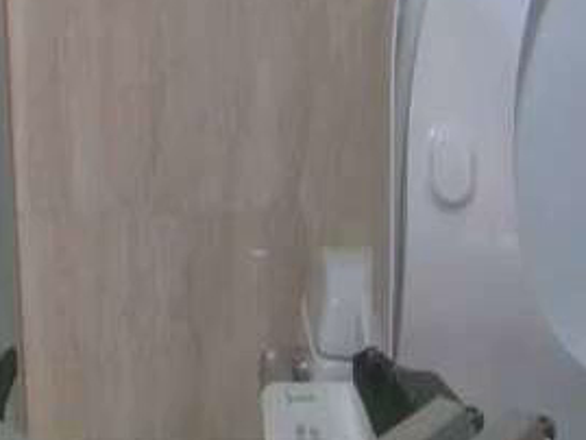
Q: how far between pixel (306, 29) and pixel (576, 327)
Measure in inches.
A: About 15.4 in.
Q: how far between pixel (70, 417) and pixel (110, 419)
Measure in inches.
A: About 2.0 in.
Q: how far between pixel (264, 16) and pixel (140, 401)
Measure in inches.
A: About 15.5 in.
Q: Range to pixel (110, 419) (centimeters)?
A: About 88.9 cm.
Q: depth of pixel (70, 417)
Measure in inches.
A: About 34.8 in.
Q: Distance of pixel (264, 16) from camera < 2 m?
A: Yes.
